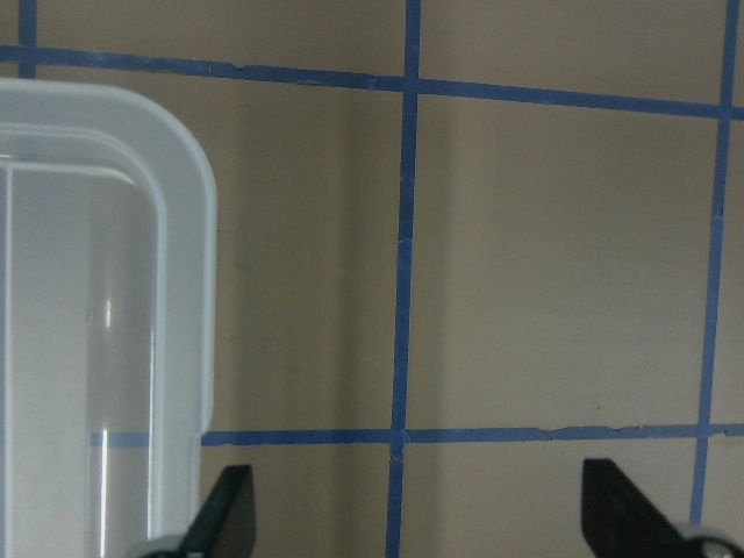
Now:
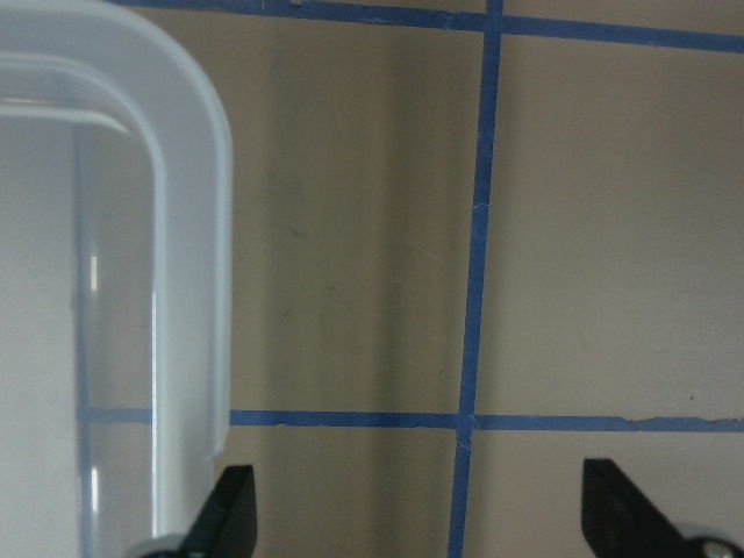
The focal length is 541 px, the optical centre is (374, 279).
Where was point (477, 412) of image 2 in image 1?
[408, 426]
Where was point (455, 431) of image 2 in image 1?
[388, 445]
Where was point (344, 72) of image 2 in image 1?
[282, 126]
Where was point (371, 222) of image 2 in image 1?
[308, 256]
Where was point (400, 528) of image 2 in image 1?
[340, 539]
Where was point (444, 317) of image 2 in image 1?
[376, 341]
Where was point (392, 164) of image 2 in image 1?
[325, 205]
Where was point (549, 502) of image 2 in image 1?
[476, 509]
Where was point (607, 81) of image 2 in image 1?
[509, 134]
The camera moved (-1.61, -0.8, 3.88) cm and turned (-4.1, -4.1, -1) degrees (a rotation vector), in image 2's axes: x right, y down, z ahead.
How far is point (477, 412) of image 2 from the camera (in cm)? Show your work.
In image 1: (408, 426)
Lens distortion: small
With the camera's turn undone = (408, 426) rotated by (4.1, 4.1, 1) degrees = (444, 387)
Shift in x = 444 - 477 = -33 px
Pixels from centre = 444 - 374 = 70 px
Depth = (focal length · move right - pixels from centre · move ahead) / shift = (541 · (-1.61) - 70 · 3.88) / (-33) = (-871.01 - 271.6) / (-33) = -1142.61 / (-33) = 34.6 cm
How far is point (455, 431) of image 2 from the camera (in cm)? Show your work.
In image 1: (388, 445)
Lens distortion: small
With the camera's turn undone = (388, 445) rotated by (4.1, 4.1, 1) degrees = (424, 405)
Shift in x = 424 - 455 = -31 px
Pixels from centre = 424 - 374 = 50 px
Depth = (focal length · move right - pixels from centre · move ahead) / shift = (541 · (-1.61) - 50 · 3.88) / (-31) = (-871.01 - 194) / (-31) = -1065.01 / (-31) = 34.4 cm
